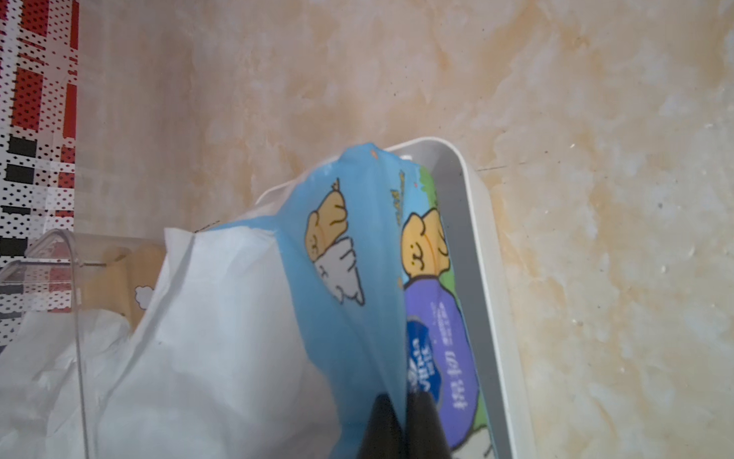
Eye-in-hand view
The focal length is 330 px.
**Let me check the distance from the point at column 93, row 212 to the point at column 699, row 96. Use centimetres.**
53.1

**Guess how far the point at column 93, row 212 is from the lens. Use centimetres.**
40.6

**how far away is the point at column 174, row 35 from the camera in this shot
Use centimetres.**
36.0

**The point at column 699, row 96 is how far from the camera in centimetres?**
14.1

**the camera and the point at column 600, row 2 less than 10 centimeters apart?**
nope

